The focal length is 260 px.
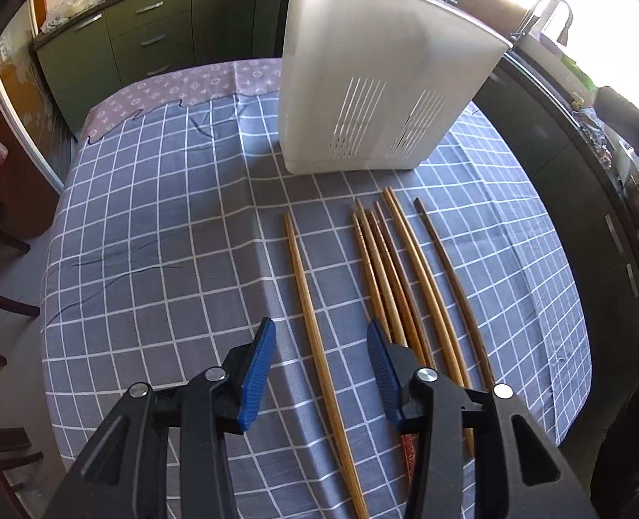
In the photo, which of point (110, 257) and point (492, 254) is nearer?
point (110, 257)

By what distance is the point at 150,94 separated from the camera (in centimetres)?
22.7

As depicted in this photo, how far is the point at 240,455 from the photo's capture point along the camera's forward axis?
0.12m

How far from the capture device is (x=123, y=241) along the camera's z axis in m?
0.16

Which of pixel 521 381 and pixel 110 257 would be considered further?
pixel 521 381

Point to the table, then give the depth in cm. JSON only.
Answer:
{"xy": [152, 238], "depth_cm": 16.7}

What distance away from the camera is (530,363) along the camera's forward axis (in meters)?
0.18

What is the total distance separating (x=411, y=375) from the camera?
77mm

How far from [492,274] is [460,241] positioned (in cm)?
4.7

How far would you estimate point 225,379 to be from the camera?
0.07 metres

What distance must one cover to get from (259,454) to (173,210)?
183 millimetres

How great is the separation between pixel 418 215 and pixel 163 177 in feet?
0.73

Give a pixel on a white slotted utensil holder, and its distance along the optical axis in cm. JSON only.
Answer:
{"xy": [378, 88], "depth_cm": 13.4}

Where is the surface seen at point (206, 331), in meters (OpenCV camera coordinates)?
(-0.071, 0.046, 0.151)

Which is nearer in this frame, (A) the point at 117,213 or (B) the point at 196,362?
(B) the point at 196,362

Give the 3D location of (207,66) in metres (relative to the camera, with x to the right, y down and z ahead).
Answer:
(-0.151, -0.263, 0.261)

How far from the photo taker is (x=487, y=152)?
11.44 inches

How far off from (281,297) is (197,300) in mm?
56

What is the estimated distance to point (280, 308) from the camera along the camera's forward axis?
0.17 meters
